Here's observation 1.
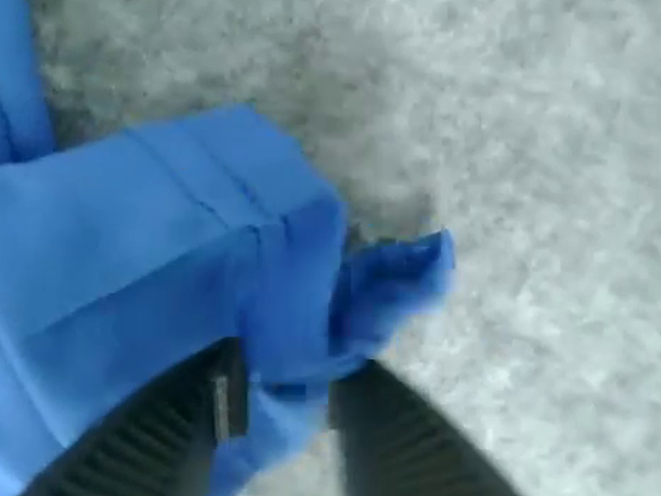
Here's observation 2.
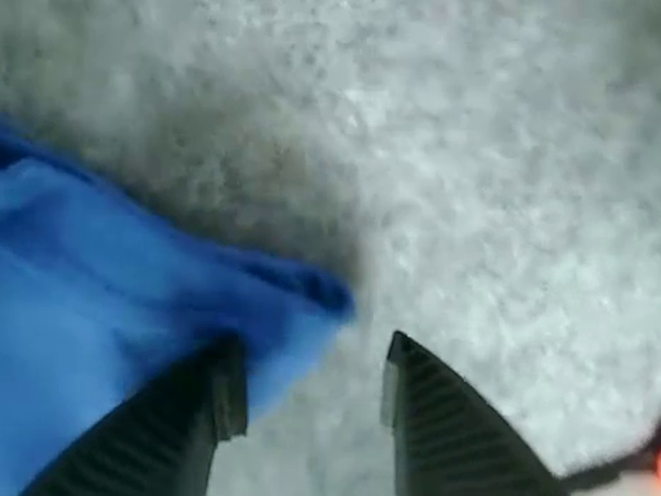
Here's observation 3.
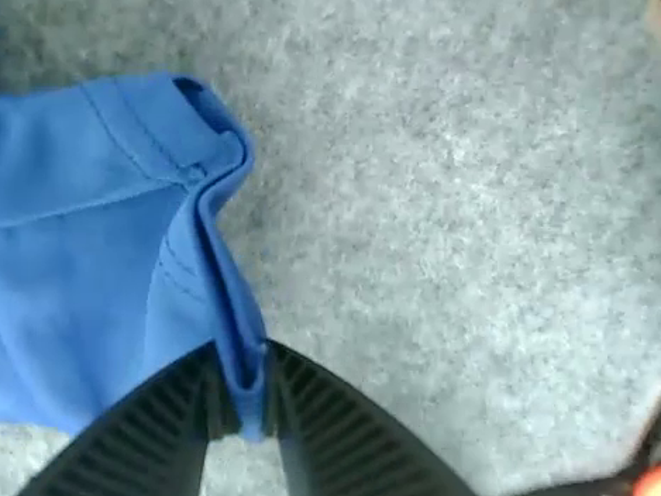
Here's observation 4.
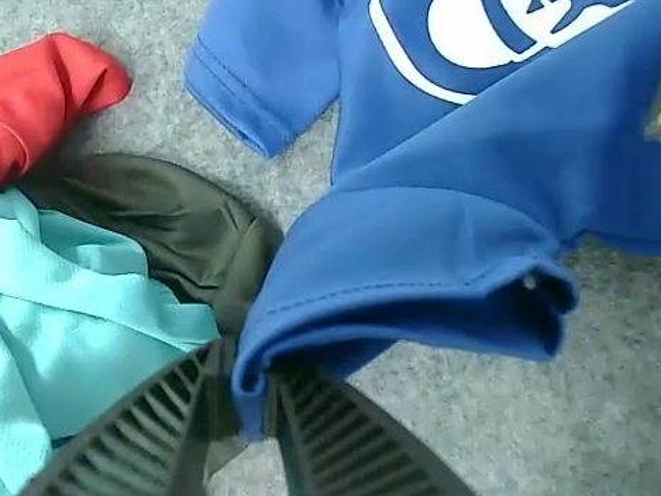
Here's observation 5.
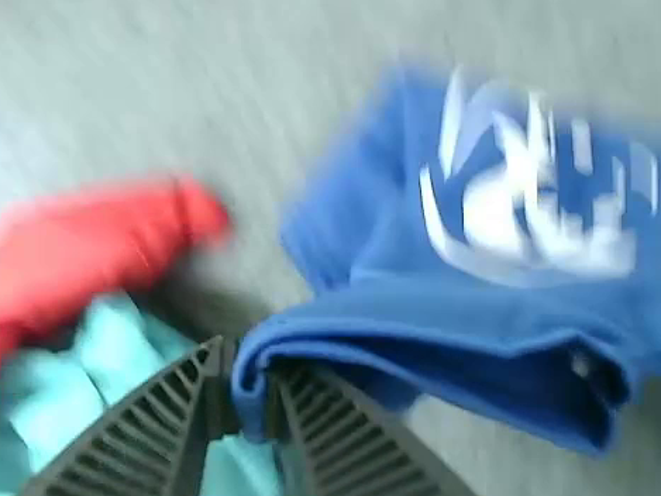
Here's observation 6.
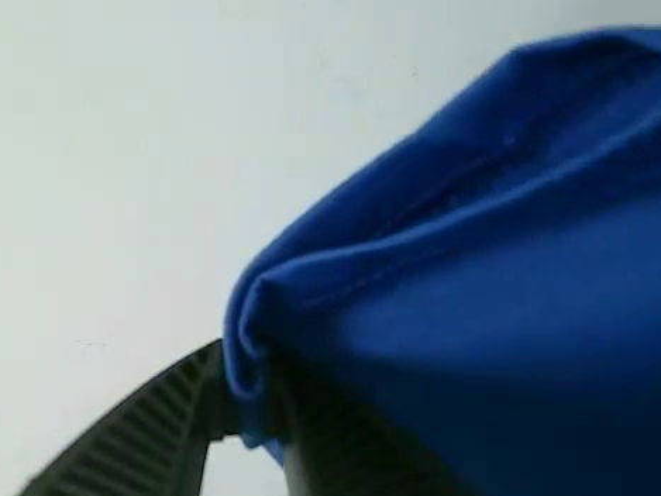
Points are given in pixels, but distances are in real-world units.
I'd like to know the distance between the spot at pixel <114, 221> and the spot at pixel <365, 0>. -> 14.6 cm
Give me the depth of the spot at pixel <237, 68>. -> 25.4 cm
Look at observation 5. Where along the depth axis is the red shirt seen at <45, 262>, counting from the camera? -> 29.2 cm
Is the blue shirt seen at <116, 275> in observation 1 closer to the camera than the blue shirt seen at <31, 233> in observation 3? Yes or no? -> Yes
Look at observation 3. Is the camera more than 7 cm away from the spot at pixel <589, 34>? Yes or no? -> Yes
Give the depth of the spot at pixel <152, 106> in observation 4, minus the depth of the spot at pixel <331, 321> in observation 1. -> 17.0 cm
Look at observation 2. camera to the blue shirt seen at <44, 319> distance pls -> 11.0 cm
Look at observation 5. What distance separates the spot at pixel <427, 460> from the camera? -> 9.4 cm
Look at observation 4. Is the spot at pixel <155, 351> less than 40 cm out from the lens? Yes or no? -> Yes
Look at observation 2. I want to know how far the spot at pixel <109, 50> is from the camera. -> 9.7 cm
